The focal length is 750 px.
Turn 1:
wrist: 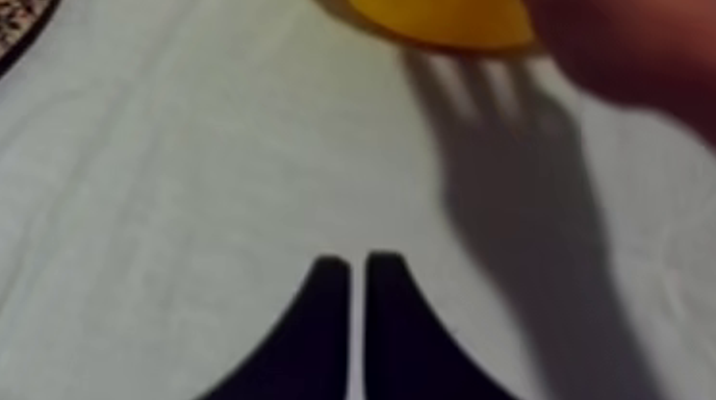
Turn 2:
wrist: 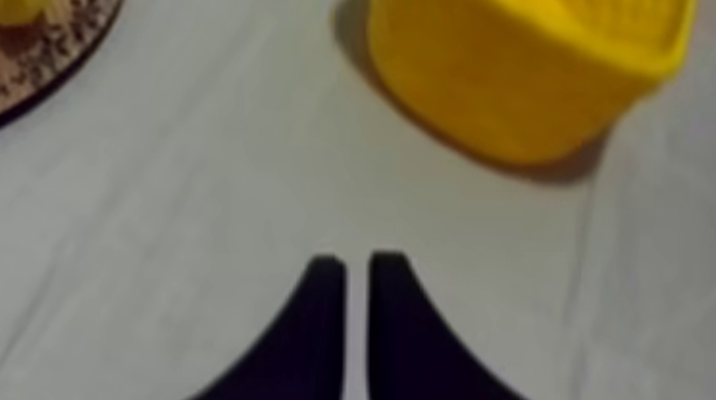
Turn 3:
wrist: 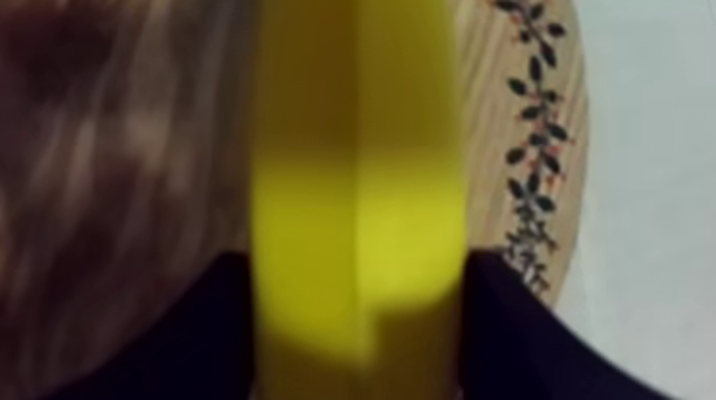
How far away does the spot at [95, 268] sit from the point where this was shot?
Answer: 17.9 centimeters.
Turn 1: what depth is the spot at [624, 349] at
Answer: 31.9 centimeters.
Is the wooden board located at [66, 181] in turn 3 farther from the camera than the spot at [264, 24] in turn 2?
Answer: Nope.
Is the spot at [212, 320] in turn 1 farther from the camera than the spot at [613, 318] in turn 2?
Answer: Nope.
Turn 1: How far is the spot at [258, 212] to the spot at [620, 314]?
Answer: 17.1 centimeters.
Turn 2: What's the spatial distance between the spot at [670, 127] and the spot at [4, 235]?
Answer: 43.2 centimeters.
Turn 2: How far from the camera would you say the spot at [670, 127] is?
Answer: 50.0 centimeters.
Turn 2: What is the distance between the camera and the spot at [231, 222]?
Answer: 34.0 centimeters.
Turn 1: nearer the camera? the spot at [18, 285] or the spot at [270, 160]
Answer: The spot at [18, 285].
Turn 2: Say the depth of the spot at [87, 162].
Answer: 32.9 centimeters.
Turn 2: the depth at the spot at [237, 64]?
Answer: 39.7 centimeters.
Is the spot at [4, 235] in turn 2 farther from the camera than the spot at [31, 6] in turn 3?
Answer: Yep.
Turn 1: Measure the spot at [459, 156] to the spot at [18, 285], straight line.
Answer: 21.2 centimeters.
